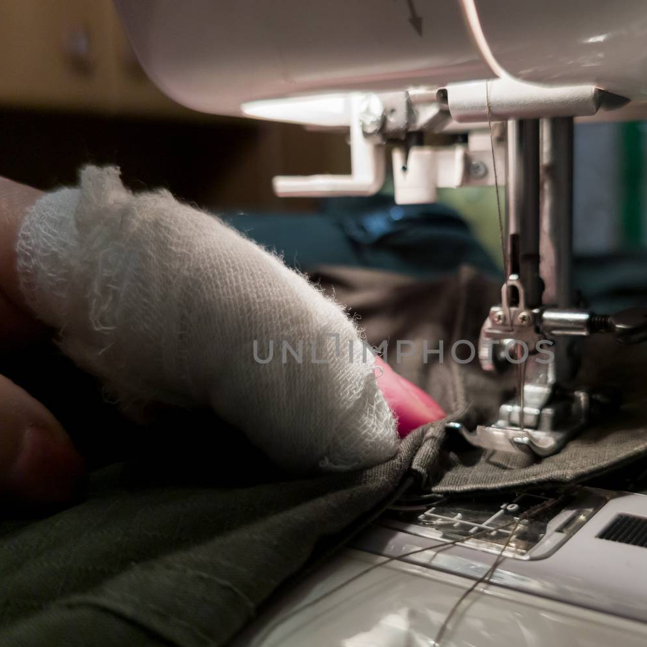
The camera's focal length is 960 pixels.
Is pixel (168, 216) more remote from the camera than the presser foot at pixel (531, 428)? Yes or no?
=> No.
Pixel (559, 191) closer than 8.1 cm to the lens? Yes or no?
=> No.
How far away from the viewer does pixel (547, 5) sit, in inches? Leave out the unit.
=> 5.4
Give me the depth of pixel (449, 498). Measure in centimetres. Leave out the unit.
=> 17.1
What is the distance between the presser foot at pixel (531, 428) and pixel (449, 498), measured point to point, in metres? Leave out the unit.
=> 0.026
